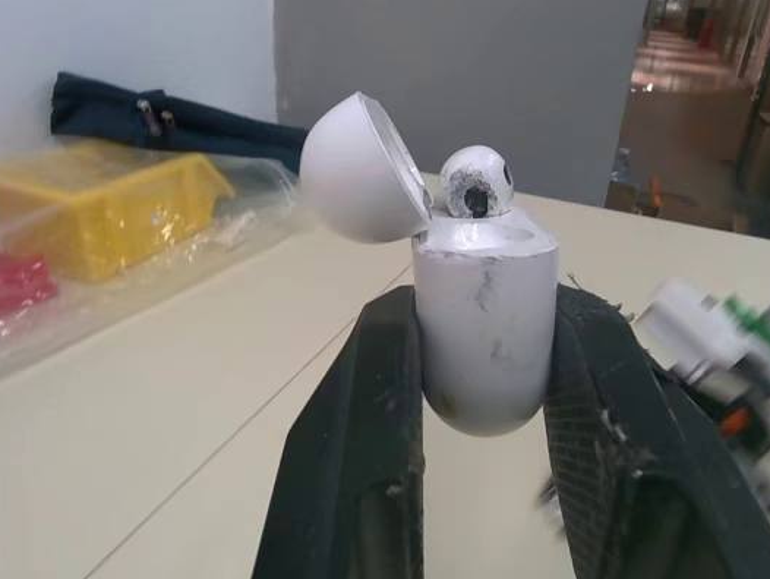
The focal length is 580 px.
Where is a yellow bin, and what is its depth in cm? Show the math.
Pixel: (95, 205)
Edge pixels: (2, 234), (222, 175)
Apparent size = √((222 − 2)² + (234 − 175)²) = 228 px
Real size ≈ 19.1 cm
Distance = focal length × real size ÷ apparent size = 580 × 19.1 ÷ 228 = 48.6 cm
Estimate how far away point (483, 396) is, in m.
0.08
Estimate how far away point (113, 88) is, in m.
0.54
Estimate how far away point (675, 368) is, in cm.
23.9
